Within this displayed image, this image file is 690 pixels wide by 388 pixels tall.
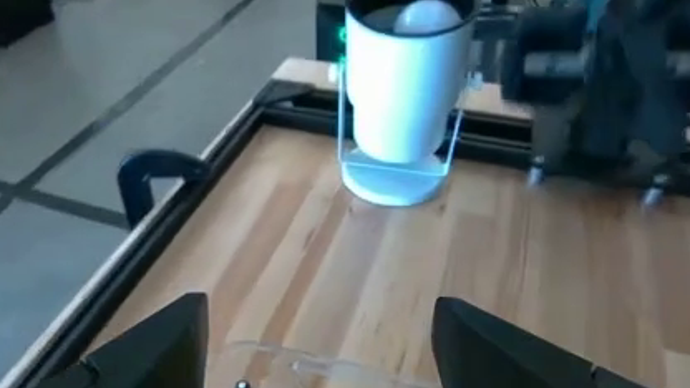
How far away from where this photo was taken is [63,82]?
2.719 m

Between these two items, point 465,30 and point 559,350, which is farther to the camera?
point 465,30

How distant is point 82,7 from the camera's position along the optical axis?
358.3cm

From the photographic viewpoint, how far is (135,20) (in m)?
3.397

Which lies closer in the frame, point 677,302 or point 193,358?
point 193,358

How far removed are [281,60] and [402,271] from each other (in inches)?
103.09

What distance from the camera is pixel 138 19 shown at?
3422 mm

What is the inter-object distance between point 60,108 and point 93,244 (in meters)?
1.089

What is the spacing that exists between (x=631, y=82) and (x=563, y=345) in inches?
8.01

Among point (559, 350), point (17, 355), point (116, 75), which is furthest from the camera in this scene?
point (116, 75)

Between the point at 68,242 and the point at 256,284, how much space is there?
1.554m

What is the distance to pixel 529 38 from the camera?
339 mm

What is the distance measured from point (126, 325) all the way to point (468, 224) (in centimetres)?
32.7

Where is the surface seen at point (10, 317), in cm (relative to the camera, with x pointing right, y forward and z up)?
(-99.9, 147.3, -36.8)

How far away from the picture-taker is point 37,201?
6.301ft

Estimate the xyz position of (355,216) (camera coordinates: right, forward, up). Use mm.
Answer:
(9, 537, -23)

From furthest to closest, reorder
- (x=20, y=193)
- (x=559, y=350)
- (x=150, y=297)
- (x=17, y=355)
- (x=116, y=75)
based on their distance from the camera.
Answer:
(x=116, y=75) > (x=20, y=193) > (x=17, y=355) > (x=150, y=297) > (x=559, y=350)

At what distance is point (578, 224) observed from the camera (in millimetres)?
535

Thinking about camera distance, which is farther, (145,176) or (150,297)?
(145,176)

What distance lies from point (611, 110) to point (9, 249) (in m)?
1.907

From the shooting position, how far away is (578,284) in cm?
47.3

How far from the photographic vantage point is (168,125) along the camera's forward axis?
2405mm

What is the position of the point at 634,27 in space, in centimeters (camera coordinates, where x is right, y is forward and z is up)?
(15.7, 32.0, 9.1)
